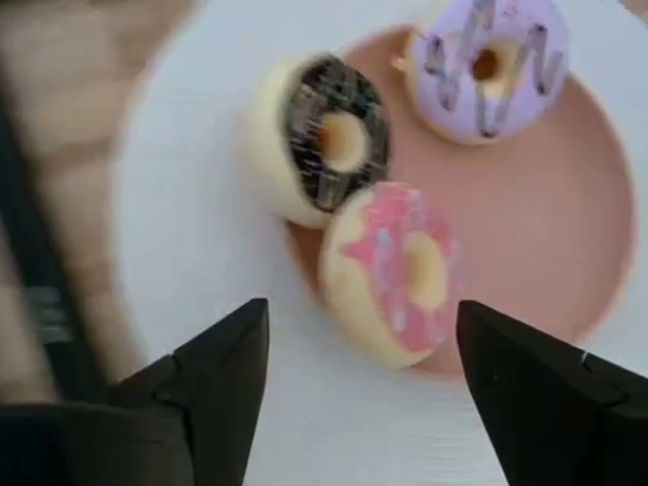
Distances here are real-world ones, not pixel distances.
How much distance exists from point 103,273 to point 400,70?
0.660 ft

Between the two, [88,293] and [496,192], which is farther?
[496,192]

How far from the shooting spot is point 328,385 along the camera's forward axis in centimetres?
23.2

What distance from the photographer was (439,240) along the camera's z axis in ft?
0.680

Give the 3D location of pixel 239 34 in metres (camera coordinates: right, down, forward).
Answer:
(-0.051, -0.127, 0.267)

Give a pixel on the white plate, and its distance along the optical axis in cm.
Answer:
(203, 270), 23.6 cm

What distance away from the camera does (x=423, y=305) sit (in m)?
0.195

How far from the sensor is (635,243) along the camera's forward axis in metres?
0.262

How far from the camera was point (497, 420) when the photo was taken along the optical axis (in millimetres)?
86

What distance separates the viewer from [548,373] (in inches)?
2.70

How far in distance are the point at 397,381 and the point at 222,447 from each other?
0.176 m

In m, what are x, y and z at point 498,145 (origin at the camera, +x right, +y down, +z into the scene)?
(0.104, -0.058, 0.259)

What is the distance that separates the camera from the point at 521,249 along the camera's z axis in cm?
24.7

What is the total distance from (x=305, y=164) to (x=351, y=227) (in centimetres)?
3.6

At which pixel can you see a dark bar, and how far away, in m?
(16,203), 0.228 m

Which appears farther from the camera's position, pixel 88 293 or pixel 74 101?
pixel 74 101

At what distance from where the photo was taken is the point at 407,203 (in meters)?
0.199

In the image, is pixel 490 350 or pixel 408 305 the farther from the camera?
pixel 408 305

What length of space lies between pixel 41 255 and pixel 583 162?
0.306 metres
